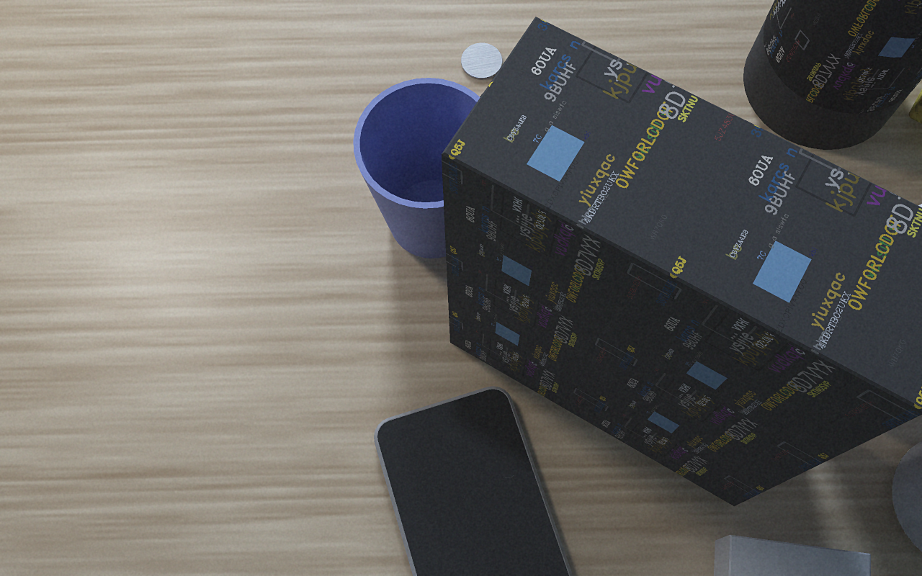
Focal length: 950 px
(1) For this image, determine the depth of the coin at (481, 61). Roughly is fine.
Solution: 56 cm
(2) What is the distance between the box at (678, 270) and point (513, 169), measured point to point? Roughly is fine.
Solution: 6 cm
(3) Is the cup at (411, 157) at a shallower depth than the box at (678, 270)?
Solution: No
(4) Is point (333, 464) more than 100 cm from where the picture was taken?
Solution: No
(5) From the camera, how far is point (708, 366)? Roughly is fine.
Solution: 34 cm
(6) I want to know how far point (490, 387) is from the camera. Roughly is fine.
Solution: 49 cm
